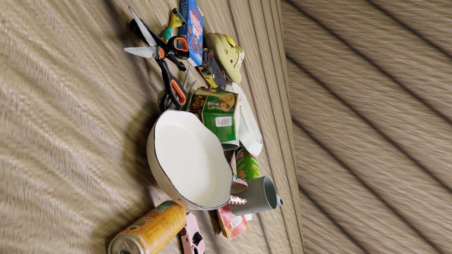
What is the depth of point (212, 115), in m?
0.69
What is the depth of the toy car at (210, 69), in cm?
87.9
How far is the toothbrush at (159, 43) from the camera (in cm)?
64.7
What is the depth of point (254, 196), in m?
0.78
